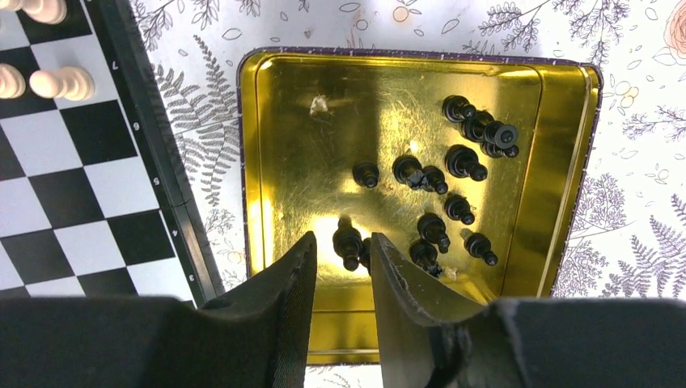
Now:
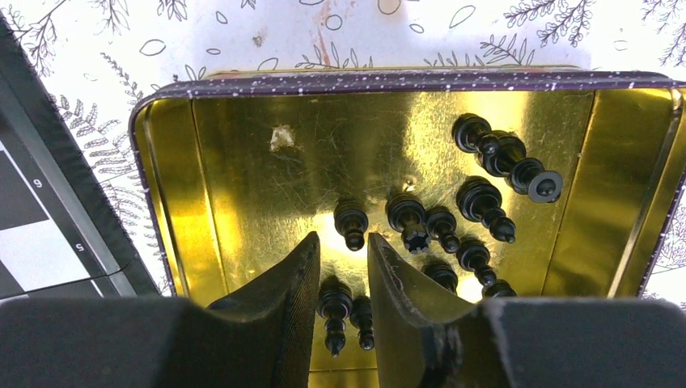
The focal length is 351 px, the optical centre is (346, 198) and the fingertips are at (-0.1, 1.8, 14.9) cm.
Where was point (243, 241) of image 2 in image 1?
[280, 187]
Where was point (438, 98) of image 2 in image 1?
[433, 81]
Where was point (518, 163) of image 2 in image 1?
[488, 125]
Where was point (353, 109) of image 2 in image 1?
[372, 86]
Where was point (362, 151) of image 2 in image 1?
[377, 118]
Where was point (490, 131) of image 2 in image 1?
[469, 103]
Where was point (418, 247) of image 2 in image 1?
[417, 186]
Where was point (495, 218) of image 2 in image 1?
[472, 165]
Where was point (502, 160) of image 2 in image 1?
[477, 127]
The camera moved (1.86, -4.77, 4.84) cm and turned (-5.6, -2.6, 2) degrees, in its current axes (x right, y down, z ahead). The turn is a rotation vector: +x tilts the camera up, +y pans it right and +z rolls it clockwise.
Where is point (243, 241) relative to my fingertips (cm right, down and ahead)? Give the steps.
Same point in image 1: (280, 187)
Lens distortion: small
Without the rotation = (280, 187) rotated by (5.6, 2.6, -2) degrees = (295, 155)
Disparity in y = 155 - 241 = -86 px
Pixels from centre = 155 - 198 = -43 px
Depth = (focal length · move down - pixels from centre · move ahead) / disparity = (351 · (-4.77) - (-43) · 4.84) / (-86) = (-1674.27 - (-208.12)) / (-86) = -1466.15 / (-86) = 17.0 cm
Right of the camera = (x - centre x) · depth / focal length = (243 - 346) · 17.0 / 351 = -5.0 cm
Down from the camera = (y - centre y) · depth / focal length = (241 - 198) · 17.0 / 351 = 2.1 cm
Offset = (right, down, depth) - fingertips = (-5.0, 2.1, 17.0) - (-0.1, 1.8, 14.9) = (-4.9, 0.3, 2.1) cm
Would closing now pinch that exact spot? maybe
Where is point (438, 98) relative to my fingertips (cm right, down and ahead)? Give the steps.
Same point in image 1: (433, 81)
Lens distortion: small
Without the rotation = (433, 81) rotated by (5.6, 2.6, -2) degrees = (449, 36)
Disparity in y = 36 - 98 = -62 px
Pixels from centre = 36 - 198 = -162 px
Depth = (focal length · move down - pixels from centre · move ahead) / disparity = (351 · (-4.77) - (-162) · 4.84) / (-62) = (-1674.27 - (-784.08)) / (-62) = -890.19 / (-62) = 14.4 cm
Right of the camera = (x - centre x) · depth / focal length = (438 - 346) · 14.4 / 351 = 3.8 cm
Down from the camera = (y - centre y) · depth / focal length = (98 - 198) · 14.4 / 351 = -4.1 cm
Offset = (right, down, depth) - fingertips = (3.8, -4.1, 14.4) - (-0.1, 1.8, 14.9) = (3.9, -5.9, -0.5) cm
Would closing now pinch that exact spot? no
